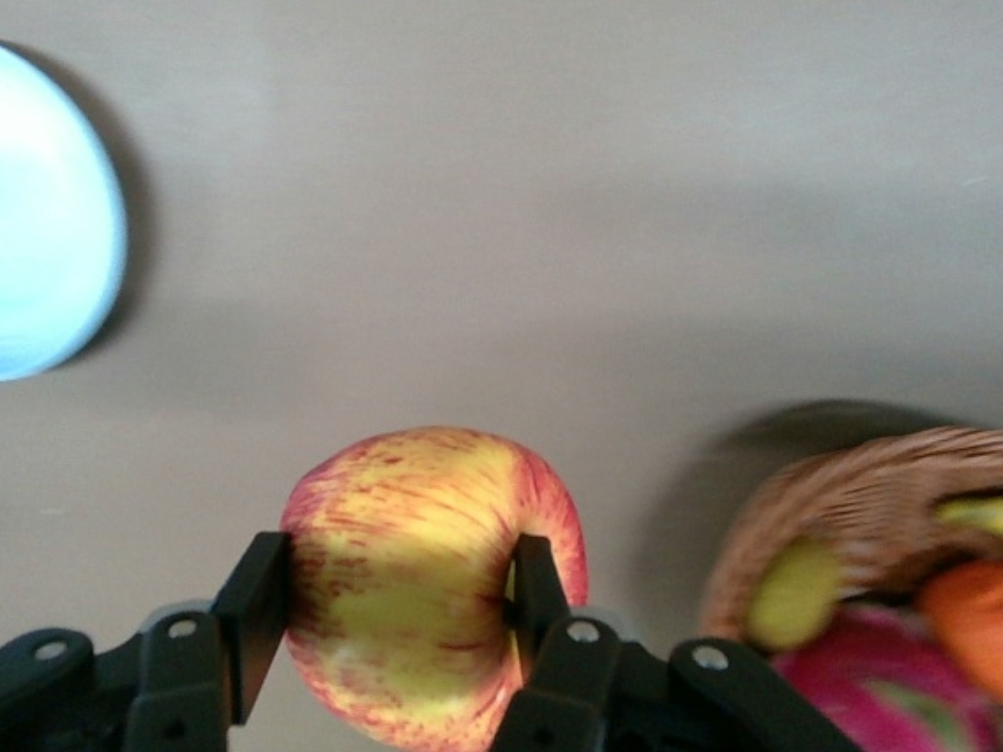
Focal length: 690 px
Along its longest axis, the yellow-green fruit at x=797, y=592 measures 7.0 centimeters.
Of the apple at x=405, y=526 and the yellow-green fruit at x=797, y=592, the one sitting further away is the yellow-green fruit.
